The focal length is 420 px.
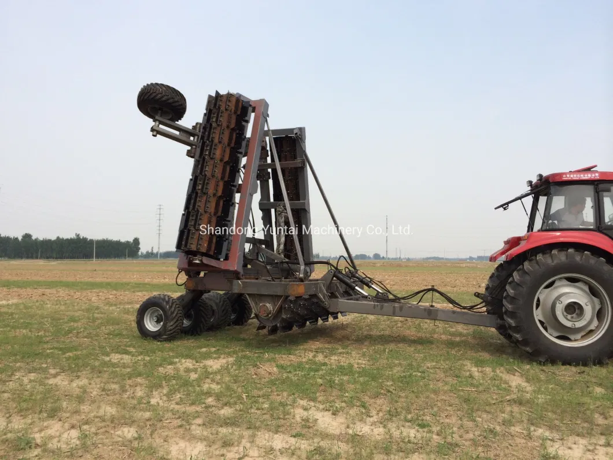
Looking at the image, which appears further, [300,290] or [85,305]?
[85,305]

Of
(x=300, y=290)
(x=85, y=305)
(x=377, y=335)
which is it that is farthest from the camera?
(x=85, y=305)

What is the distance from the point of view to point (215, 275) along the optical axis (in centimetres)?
731

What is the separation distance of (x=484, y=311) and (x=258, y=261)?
13.0 ft

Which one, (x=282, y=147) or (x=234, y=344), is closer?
(x=234, y=344)

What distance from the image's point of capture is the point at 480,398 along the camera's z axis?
4.42 meters

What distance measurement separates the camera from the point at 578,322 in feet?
18.6

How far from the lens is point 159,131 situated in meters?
7.19

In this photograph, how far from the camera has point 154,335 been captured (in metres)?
7.34

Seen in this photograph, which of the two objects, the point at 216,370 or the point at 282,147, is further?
the point at 282,147

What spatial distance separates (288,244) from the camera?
869 cm

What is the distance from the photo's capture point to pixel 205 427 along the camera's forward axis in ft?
12.0

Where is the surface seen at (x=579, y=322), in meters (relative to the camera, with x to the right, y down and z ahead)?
(3.66, 1.24, 5.68)

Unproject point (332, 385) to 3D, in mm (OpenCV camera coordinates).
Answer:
(291, 1761, 4801)

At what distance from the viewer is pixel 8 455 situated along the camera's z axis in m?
3.18

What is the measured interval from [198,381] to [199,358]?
3.94 ft

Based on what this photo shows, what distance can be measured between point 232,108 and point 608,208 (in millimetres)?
5862

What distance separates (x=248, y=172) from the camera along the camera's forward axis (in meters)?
7.07

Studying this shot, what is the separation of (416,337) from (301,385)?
11.6 ft

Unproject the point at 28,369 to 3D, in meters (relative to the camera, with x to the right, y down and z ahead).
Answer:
(-3.60, 1.80, 5.49)

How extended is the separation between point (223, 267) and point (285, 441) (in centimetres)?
392

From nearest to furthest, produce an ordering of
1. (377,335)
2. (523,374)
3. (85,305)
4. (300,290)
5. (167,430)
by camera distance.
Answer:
(167,430) < (523,374) < (300,290) < (377,335) < (85,305)

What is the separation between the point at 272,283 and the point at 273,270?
4.31 feet
